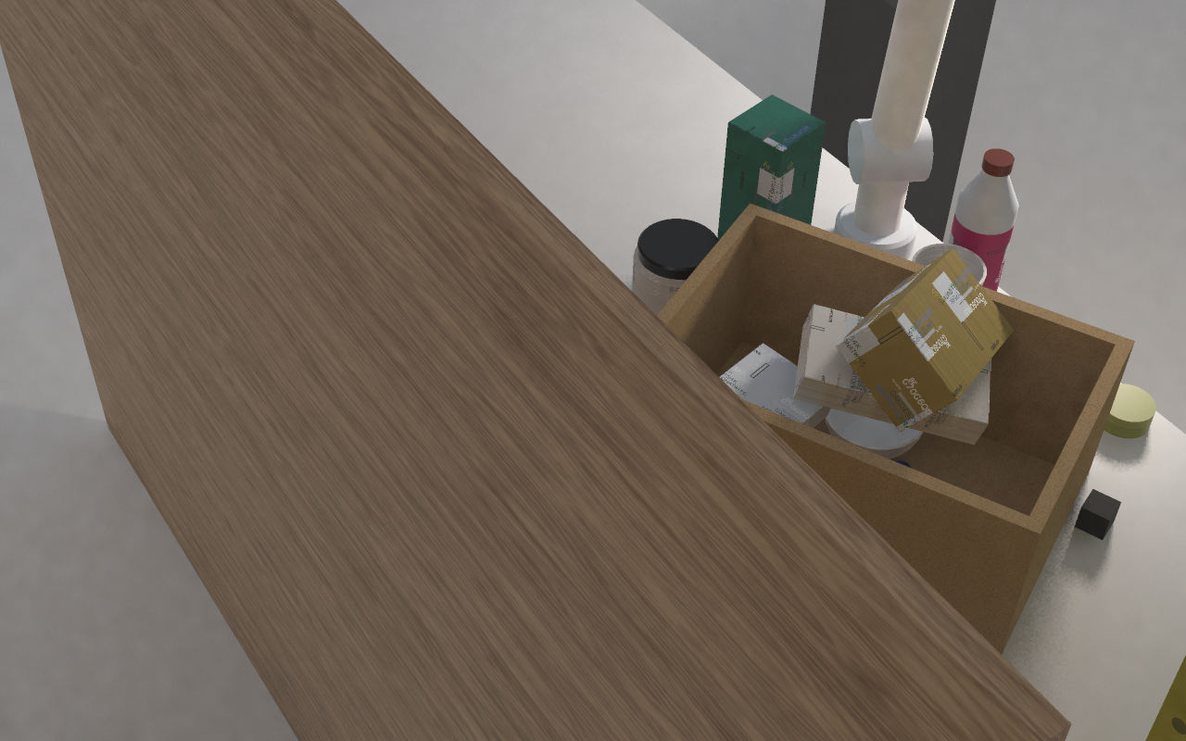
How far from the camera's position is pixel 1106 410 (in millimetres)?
1415

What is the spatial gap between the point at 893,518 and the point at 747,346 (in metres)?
0.36

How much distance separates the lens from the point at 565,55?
2028 mm

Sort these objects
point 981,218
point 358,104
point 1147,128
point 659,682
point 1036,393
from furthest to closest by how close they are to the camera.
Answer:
point 1147,128 → point 981,218 → point 1036,393 → point 358,104 → point 659,682

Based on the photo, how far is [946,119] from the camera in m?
2.98

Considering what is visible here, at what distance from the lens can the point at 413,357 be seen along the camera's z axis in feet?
4.08

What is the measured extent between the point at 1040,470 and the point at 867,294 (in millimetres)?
237

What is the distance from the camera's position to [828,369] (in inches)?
54.38

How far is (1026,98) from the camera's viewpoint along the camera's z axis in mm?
3650

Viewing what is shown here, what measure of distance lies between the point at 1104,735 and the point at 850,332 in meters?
0.40

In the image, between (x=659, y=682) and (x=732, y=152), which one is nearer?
(x=659, y=682)

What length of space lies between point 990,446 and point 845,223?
32.4 centimetres

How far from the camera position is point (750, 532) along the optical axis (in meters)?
0.87

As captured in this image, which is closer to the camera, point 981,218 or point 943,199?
point 981,218

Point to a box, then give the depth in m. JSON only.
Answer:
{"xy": [926, 341], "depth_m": 1.334}

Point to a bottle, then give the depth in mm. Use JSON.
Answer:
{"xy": [988, 214], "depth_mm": 1591}

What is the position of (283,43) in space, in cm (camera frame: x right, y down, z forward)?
(-24.0, -25.3, 122.4)

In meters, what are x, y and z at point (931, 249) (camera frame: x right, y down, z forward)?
(0.348, -0.124, 1.626)

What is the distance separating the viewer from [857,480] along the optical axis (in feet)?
4.30
